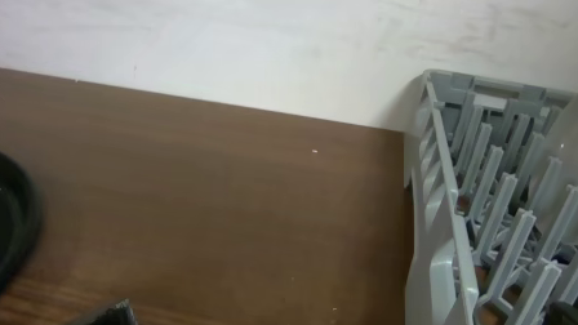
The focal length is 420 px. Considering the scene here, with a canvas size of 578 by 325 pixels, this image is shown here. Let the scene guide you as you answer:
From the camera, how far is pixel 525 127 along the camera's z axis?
52.4 centimetres

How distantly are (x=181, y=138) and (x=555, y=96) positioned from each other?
489mm

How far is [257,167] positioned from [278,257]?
15.2 cm

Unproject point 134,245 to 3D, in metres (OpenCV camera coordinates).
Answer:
(-0.126, 0.069, 0.360)

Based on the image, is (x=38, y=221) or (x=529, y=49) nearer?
(x=38, y=221)

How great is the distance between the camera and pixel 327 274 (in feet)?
1.126

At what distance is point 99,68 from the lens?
0.648m

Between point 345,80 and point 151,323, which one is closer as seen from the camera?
point 151,323

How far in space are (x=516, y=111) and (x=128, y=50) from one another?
54.9cm

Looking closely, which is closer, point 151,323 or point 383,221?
point 151,323

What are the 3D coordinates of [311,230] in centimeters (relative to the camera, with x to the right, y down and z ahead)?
(2.2, 6.4, 39.4)

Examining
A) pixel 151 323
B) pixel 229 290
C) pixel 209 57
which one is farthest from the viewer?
pixel 209 57

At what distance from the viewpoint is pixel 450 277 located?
236 millimetres

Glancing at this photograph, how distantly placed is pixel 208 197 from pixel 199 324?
6.04 inches

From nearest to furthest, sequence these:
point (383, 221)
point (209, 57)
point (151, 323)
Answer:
point (151, 323)
point (383, 221)
point (209, 57)

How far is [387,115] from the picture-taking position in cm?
59.4

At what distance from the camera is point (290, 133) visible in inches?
22.33

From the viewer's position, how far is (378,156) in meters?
0.533

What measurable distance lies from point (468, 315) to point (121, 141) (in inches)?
17.36

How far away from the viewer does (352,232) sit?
394 mm

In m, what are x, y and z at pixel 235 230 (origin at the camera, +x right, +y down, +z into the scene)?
(-0.047, 0.062, 0.387)

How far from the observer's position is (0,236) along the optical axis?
35.8 centimetres

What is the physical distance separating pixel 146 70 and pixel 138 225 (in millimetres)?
322
